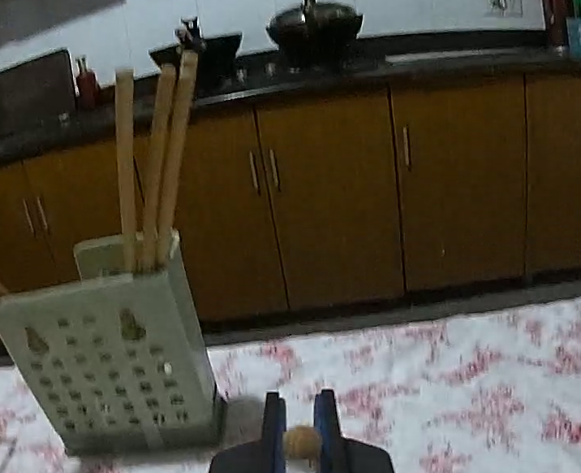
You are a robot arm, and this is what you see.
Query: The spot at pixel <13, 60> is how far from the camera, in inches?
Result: 71.1 in.
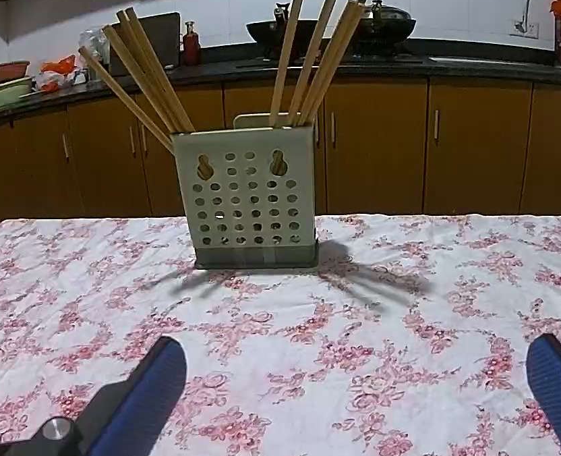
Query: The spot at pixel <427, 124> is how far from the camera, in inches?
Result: 55.1 in.
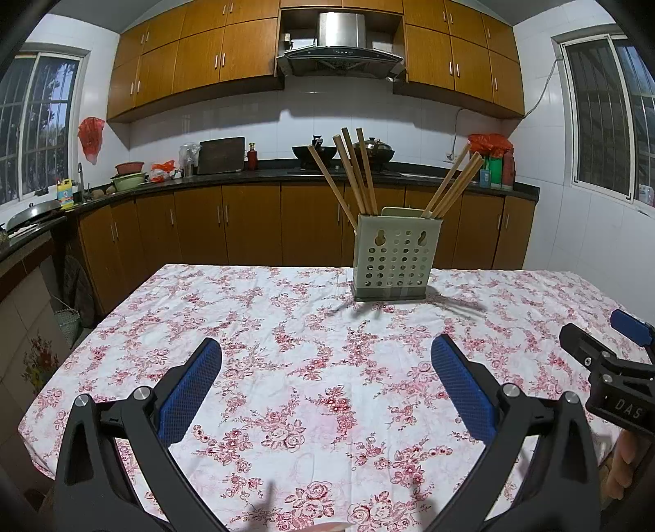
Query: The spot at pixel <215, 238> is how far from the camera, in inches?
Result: 60.1 in.
